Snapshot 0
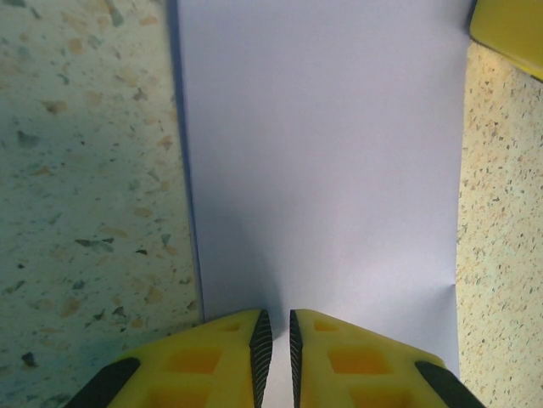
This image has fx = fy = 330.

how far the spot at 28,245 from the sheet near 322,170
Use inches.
Around 2.7 in
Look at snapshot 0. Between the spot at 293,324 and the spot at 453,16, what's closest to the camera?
The spot at 293,324
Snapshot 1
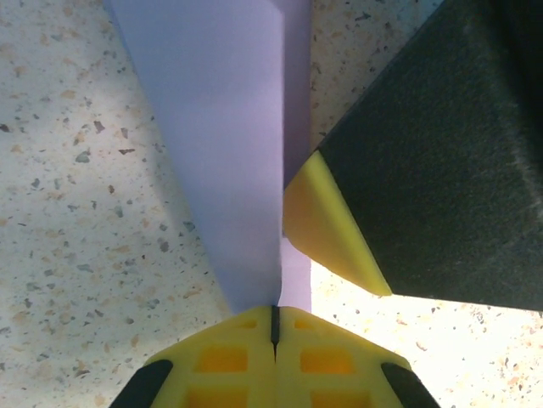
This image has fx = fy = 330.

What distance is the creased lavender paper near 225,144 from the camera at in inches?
Around 3.6 in
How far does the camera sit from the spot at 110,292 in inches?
Around 3.9 in
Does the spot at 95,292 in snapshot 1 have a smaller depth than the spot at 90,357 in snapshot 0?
No
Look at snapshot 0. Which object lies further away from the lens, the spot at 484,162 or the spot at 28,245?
The spot at 484,162
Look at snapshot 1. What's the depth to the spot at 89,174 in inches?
Around 3.8 in
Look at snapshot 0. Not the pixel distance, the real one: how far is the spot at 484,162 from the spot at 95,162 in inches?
Around 5.5 in
